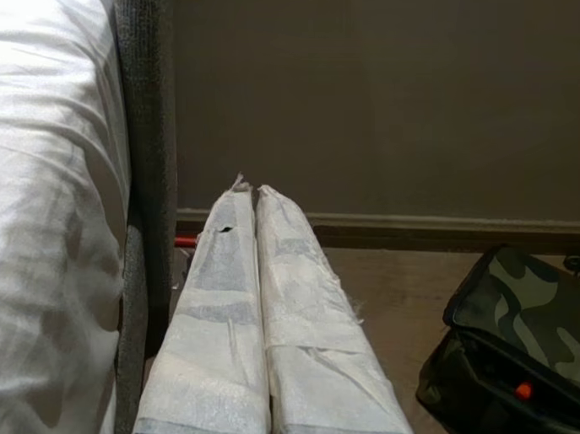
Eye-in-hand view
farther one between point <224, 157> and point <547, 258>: Point <547, 258>.
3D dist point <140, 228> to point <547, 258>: 84.7 cm.
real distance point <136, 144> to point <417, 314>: 62.7 cm.
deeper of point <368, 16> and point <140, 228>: Point <368, 16>.
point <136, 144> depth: 58.2 cm.
